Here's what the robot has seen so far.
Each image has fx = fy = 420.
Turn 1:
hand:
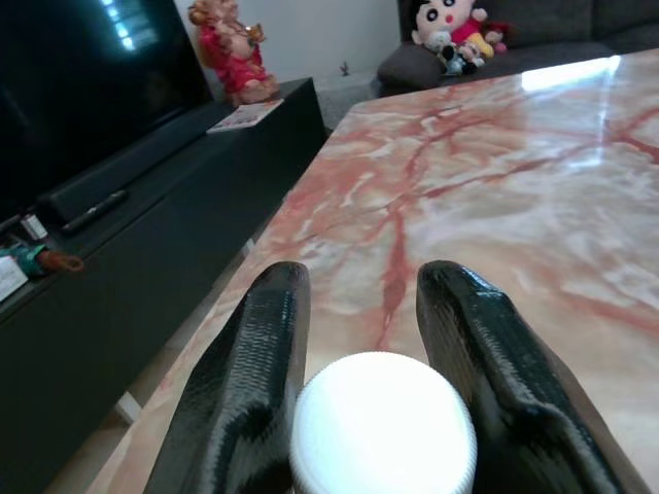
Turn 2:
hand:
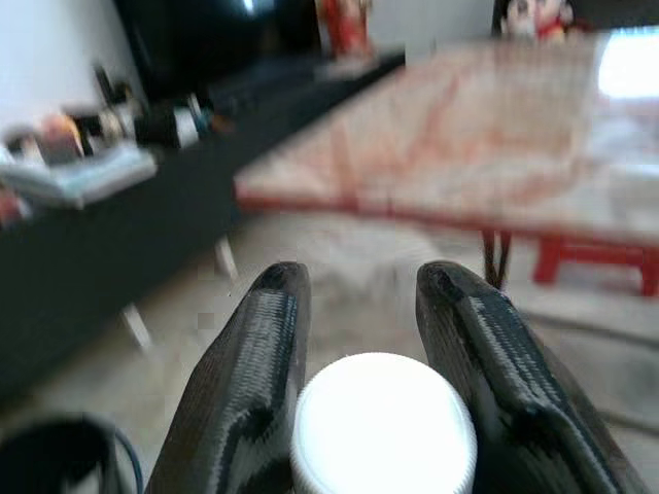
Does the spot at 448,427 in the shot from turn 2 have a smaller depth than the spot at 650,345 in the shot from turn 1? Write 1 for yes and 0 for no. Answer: 1
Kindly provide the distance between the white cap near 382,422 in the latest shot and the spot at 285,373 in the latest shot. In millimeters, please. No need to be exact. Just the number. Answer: 16
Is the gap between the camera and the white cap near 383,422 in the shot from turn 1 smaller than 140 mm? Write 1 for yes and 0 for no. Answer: 1
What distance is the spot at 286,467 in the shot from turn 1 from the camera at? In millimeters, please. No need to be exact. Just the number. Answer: 61
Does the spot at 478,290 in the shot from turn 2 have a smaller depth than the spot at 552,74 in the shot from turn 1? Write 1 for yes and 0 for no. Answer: 1
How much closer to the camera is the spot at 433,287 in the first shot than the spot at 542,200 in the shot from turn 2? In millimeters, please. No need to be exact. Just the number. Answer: 317
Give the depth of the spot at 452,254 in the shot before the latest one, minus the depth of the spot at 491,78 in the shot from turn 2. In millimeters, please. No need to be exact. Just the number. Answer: -556
